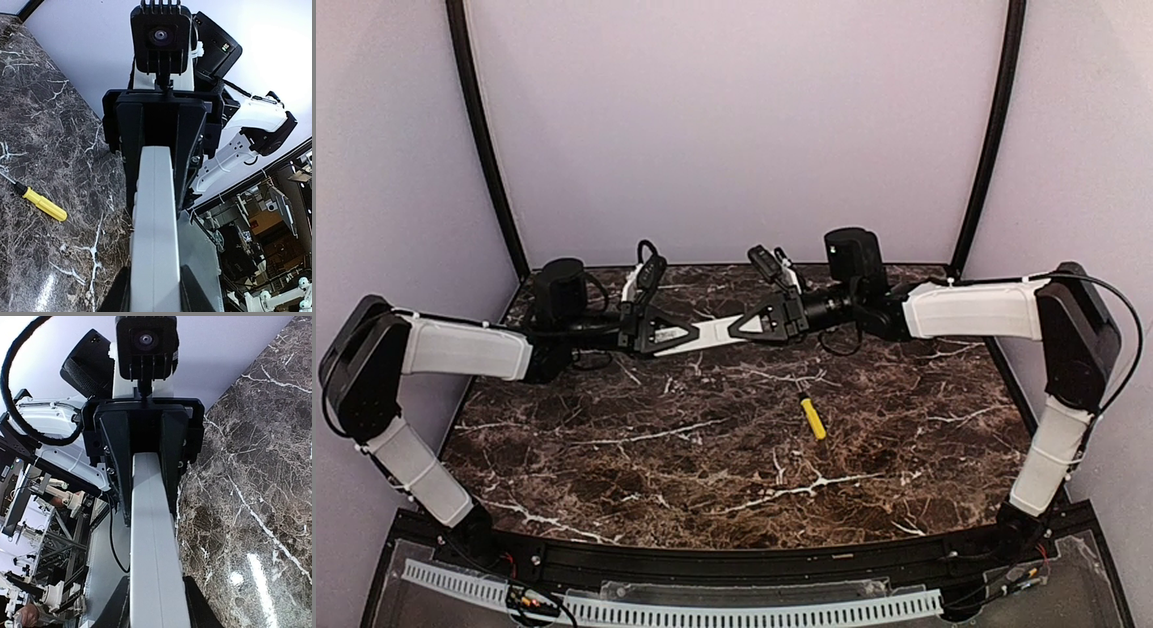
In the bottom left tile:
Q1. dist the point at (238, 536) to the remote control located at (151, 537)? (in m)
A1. 0.280

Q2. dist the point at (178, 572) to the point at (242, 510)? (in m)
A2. 0.304

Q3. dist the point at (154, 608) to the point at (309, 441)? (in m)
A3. 0.335

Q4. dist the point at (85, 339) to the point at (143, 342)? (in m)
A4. 0.114

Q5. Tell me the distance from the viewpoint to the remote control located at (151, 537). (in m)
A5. 0.095

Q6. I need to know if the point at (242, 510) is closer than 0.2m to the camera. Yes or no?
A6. no

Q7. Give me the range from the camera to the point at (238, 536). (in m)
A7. 0.330

